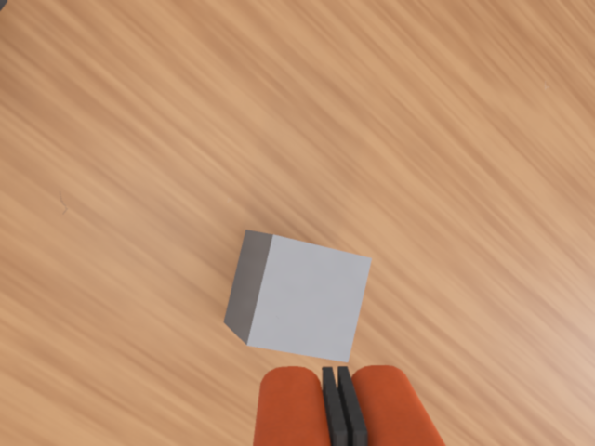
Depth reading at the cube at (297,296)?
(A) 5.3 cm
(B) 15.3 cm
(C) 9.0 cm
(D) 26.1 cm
D
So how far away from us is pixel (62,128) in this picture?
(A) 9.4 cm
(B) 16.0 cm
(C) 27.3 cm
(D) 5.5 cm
C
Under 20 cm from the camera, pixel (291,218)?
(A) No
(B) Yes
A
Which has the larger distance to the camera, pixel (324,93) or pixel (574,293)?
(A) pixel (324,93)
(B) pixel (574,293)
B
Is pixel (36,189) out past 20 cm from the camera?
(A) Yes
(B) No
A
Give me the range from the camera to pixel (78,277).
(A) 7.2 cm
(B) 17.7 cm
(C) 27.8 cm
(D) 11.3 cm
C
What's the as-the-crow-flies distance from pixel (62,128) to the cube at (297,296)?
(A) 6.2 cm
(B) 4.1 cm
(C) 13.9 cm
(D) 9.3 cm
C
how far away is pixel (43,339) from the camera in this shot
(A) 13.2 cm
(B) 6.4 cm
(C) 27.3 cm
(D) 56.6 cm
C
